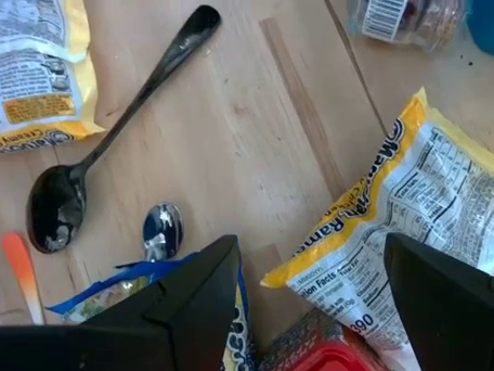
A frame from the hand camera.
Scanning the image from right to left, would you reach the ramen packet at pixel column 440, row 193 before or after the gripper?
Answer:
before
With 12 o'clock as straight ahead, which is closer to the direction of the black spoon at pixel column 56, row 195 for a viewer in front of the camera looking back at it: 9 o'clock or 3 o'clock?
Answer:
3 o'clock
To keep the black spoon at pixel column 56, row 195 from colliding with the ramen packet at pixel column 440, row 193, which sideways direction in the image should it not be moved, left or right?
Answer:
right
